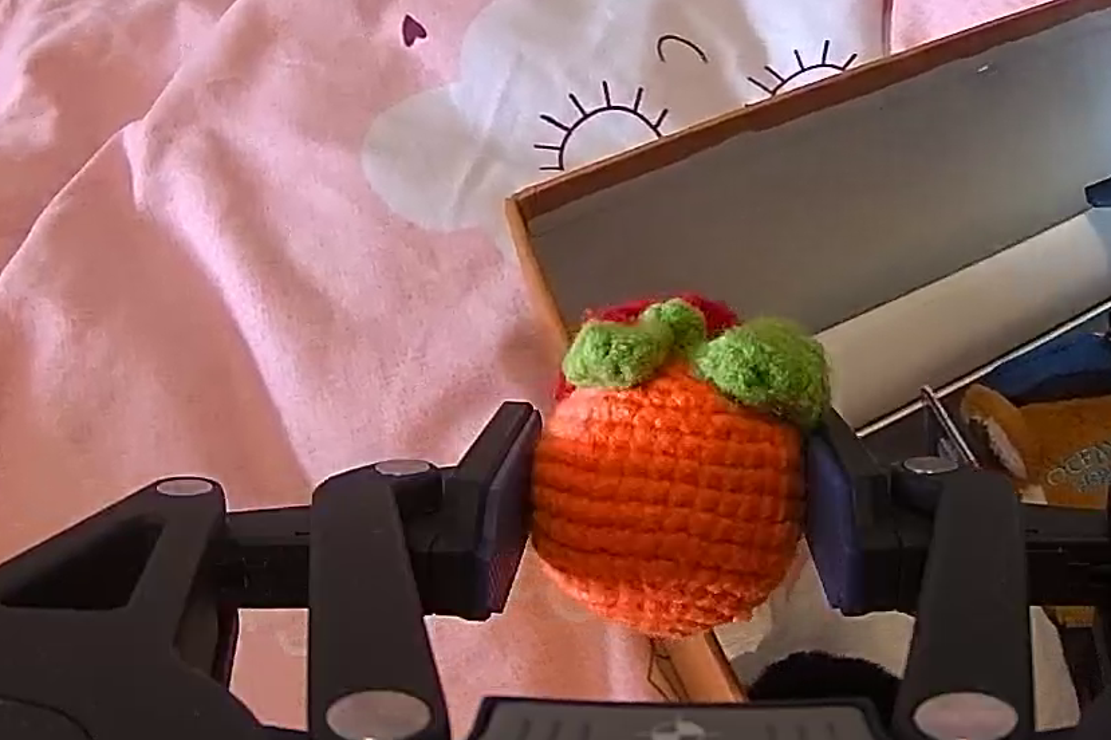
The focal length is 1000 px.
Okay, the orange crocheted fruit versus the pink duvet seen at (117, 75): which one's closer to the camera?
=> The orange crocheted fruit.
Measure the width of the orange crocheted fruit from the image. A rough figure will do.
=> ~33 millimetres.
